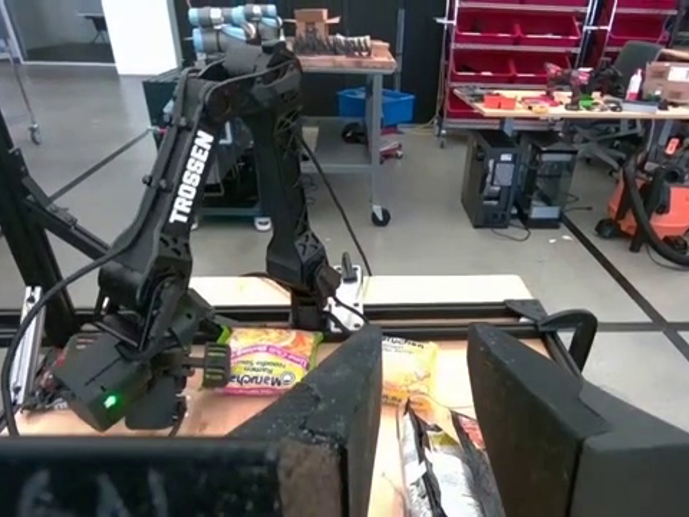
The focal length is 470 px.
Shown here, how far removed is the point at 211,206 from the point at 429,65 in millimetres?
2678

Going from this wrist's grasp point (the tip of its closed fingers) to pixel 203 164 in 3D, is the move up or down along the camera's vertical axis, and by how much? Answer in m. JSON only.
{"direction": "up", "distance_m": 0.114}

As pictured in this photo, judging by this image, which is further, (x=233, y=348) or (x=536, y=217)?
(x=536, y=217)

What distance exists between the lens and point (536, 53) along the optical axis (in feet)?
13.44

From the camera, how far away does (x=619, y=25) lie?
4.04 metres

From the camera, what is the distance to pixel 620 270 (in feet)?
8.10

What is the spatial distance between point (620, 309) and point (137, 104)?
208.80 inches

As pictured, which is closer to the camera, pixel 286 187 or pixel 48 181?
pixel 286 187

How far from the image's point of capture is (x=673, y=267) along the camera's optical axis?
8.177 feet

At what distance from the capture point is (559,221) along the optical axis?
2.97 m

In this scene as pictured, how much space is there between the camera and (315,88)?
12.361 ft

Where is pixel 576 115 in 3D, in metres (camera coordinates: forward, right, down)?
(2.720, 1.412, -0.871)

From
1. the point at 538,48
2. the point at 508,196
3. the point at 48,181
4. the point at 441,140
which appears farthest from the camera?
the point at 441,140

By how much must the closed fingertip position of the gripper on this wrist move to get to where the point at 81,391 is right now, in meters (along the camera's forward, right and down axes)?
(0.319, -0.253, 0.099)

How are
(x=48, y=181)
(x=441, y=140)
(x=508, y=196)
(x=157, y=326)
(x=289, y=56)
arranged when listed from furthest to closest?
1. (x=441, y=140)
2. (x=48, y=181)
3. (x=508, y=196)
4. (x=289, y=56)
5. (x=157, y=326)

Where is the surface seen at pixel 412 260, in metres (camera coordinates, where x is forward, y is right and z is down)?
(2.569, 0.383, 0.012)

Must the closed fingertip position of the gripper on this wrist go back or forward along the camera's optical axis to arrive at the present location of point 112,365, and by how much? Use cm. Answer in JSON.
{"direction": "forward", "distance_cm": 34.1}

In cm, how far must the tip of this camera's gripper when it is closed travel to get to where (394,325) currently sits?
62.2

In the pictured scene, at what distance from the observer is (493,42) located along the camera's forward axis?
406.2 cm

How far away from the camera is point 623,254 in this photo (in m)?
2.63

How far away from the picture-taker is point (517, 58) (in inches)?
162.12

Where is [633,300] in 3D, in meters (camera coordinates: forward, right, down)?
(2.223, 1.458, 0.213)

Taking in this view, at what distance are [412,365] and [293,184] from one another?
28.6 centimetres

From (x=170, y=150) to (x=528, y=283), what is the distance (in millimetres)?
2228

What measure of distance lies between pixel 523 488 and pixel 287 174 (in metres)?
0.54

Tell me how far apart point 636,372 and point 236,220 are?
2.33 metres

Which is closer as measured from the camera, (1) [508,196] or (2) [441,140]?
(1) [508,196]
